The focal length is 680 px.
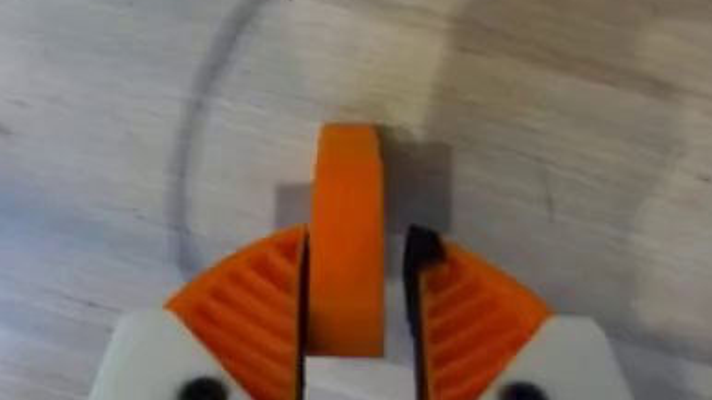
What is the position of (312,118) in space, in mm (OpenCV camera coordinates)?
(-15, -28, 237)

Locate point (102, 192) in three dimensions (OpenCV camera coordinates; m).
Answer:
(-0.095, -0.003, 0.253)

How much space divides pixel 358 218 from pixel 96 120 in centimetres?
11.5

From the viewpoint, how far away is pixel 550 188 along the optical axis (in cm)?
23.7

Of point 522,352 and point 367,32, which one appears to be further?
point 367,32

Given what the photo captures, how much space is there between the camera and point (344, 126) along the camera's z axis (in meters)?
0.234

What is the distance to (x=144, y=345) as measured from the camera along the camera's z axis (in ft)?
0.496

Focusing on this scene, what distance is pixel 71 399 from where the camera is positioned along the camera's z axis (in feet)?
0.934

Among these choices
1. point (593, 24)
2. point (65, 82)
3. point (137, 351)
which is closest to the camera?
point (137, 351)

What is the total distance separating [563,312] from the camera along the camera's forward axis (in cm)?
25.2

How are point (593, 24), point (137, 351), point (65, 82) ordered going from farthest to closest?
1. point (65, 82)
2. point (593, 24)
3. point (137, 351)

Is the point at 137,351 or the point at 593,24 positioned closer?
the point at 137,351

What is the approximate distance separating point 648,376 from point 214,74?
19.7 centimetres

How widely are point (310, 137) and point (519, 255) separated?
0.285 feet

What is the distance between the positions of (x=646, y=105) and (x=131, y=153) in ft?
0.591

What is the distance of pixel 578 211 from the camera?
239 mm

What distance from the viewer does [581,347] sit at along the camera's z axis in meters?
0.158

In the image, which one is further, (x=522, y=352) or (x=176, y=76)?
(x=176, y=76)

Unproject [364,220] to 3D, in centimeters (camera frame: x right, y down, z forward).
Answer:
(0.2, 0.6, 18.7)

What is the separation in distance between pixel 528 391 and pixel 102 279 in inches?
7.16

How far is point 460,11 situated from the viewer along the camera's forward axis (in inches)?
8.72

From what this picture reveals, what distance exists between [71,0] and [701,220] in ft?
0.755

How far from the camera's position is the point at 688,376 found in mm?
256
